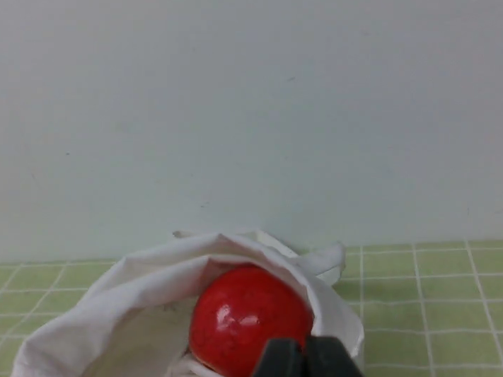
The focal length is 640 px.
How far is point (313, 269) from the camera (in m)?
0.452
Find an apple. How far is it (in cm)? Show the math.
Position in the image: (240, 320)
Opposite edges: (205, 365), (287, 284)
Size in the image = √((287 - 205)² + (365 - 284)²) = 115 px
Actual size ≈ 7.5 cm
Depth = focal length · actual size / size in the image = 640 · 7.5 / 115 = 41.7 cm
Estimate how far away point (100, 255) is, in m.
0.687
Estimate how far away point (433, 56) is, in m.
0.545
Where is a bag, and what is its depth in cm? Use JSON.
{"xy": [99, 363], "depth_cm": 42.3}
